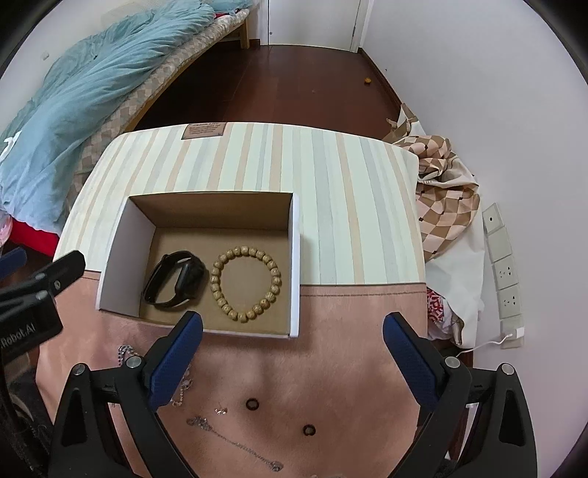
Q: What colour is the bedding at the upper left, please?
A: Light blue
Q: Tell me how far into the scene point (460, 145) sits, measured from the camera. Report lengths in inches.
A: It's roughly 24.7 in from the lens.
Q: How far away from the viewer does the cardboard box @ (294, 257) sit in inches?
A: About 6.7 in.
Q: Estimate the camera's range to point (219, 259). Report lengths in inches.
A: Roughly 9.3 in.
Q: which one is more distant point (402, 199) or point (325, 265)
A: Probably point (402, 199).
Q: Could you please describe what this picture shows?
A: A robot's or hand-held gripper's view of a room shows an open box holding a beaded bracelet and a black wristband-like item, with some chain jewellery and small dark rings lying nearby.
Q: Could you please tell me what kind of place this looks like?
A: It looks like a bedroom, with a bed off to one side and a dark, shiny floor.
